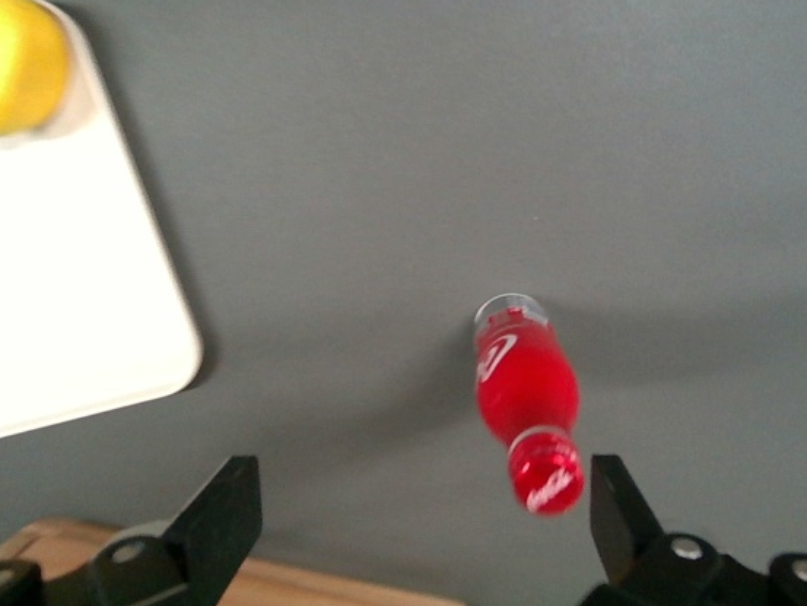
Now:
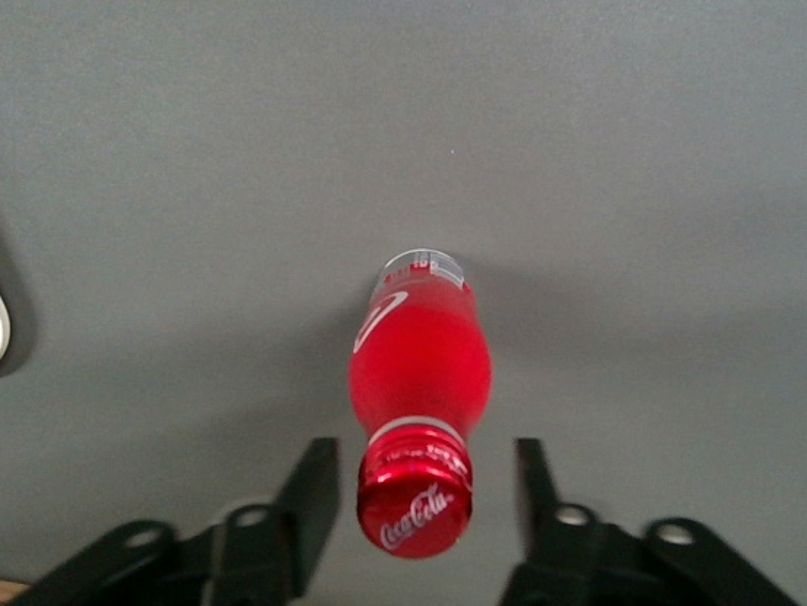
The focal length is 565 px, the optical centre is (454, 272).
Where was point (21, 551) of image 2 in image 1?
hidden
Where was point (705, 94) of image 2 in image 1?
[737, 172]
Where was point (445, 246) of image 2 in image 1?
[529, 290]
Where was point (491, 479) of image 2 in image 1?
hidden
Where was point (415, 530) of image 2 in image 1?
[549, 498]
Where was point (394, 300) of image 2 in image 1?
[507, 341]
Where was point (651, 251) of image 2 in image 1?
[692, 295]
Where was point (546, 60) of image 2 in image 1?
[609, 148]
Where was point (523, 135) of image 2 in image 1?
[590, 205]
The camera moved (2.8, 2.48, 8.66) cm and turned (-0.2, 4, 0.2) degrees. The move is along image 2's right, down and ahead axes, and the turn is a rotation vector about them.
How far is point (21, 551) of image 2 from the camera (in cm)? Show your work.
Match in image 1: hidden, so can't triangulate
Estimated depth ~ 31.8 cm
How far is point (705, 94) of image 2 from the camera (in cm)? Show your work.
Match in image 1: (737, 172)
Lens distortion: small
Corrected for the turn = (737, 172) rotated by (0.2, -4, -0.2) degrees = (689, 172)
Parallax in y = 172 - 94 = 78 px
Pixels from centre = 172 - 272 = -100 px
Depth = (focal length * move down - pixels from centre * move ahead) / parallax = (565 * 2.48 - (-100) * 8.66) / 78 = (1401.2 - (-866)) / 78 = 2267.2 / 78 = 29.1 cm
